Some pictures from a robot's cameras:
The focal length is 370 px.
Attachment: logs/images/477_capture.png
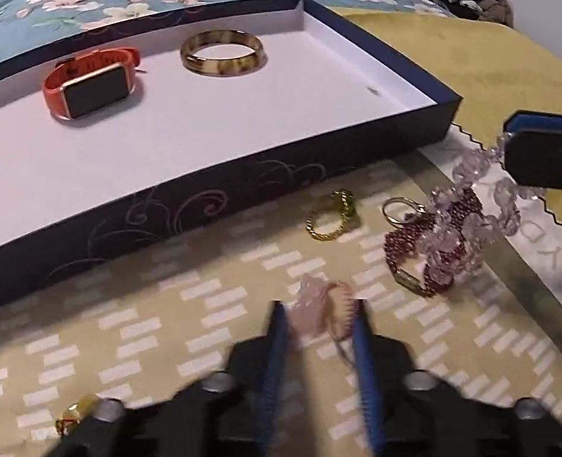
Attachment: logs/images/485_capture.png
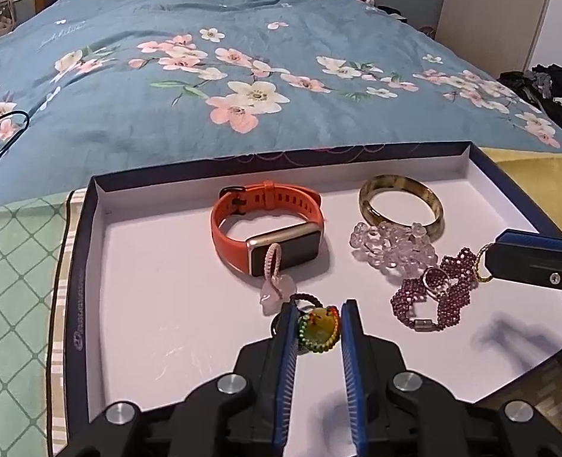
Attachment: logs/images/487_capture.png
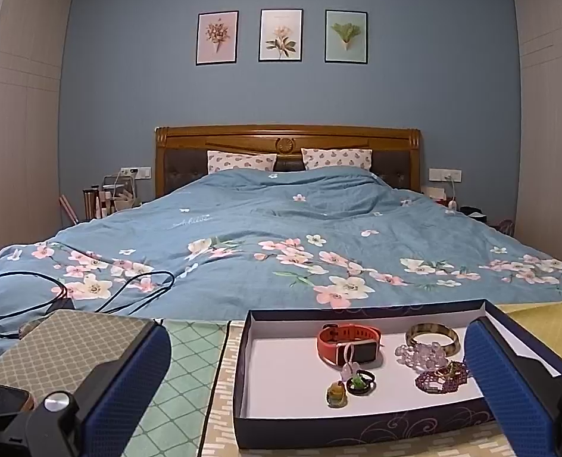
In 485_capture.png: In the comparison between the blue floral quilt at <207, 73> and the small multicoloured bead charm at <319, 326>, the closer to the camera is the small multicoloured bead charm.
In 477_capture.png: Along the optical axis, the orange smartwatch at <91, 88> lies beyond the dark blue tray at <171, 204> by 4.9 cm.
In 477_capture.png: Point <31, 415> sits 9.7 cm from the camera.
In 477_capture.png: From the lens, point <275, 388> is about 8.8 cm away.
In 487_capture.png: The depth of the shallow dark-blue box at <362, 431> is 23.3 cm.
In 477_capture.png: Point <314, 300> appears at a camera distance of 13.5 cm.
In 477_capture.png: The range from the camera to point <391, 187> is 18.0 cm.
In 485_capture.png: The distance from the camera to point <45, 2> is 148.7 cm.
